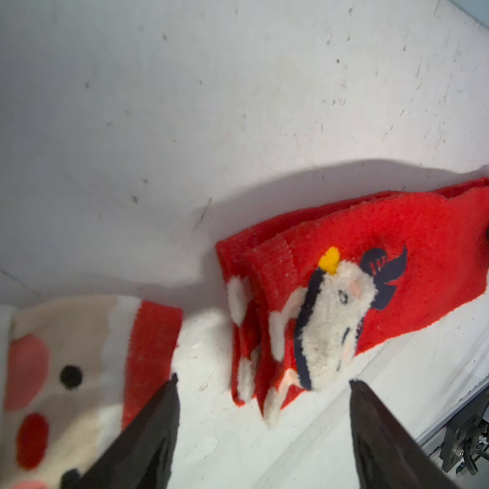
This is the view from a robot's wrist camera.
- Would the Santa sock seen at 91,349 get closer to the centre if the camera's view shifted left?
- yes
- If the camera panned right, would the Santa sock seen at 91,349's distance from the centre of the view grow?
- yes
